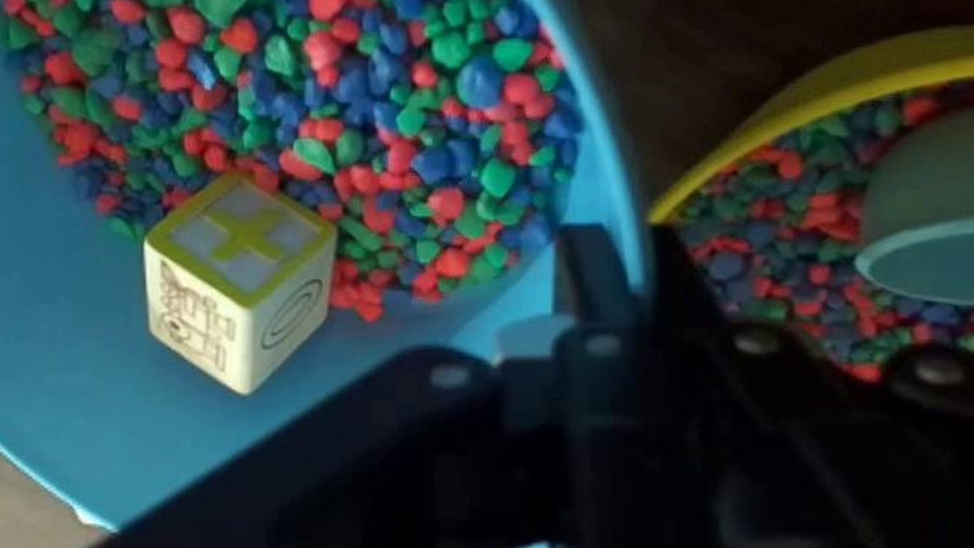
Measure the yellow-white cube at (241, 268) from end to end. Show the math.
Physical span ≈ 4.3 cm
Opposite edges: (182, 358), (288, 199)
Apparent span = √((288 − 182)² + (358 − 199)²) = 191 px
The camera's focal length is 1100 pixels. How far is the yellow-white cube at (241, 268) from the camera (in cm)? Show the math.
Distance from the camera = focal length × physical span ÷ apparent span = 1100 × 4.3 ÷ 191 = 24.8 cm
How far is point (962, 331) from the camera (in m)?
0.275
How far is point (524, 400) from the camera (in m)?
0.125
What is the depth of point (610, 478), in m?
0.096
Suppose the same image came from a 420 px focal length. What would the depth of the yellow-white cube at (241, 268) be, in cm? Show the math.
Distance from the camera = focal length × physical span ÷ apparent span = 420 × 4.3 ÷ 191 = 9.5 cm
